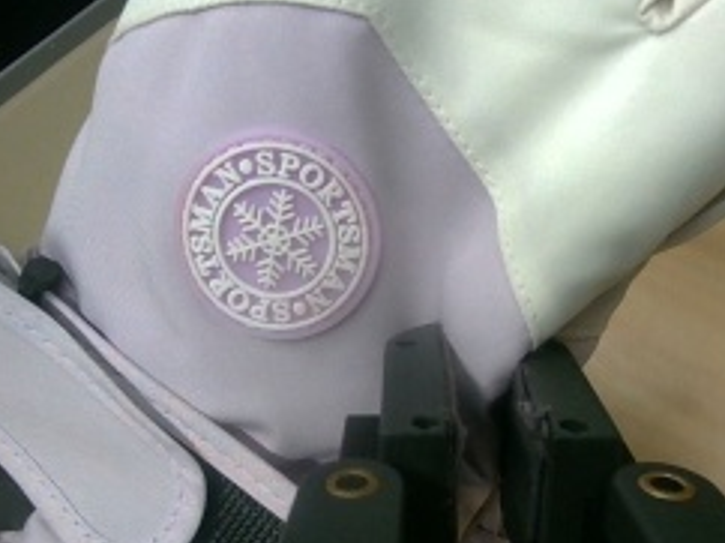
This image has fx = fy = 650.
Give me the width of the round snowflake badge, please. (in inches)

Something like 1 inch.

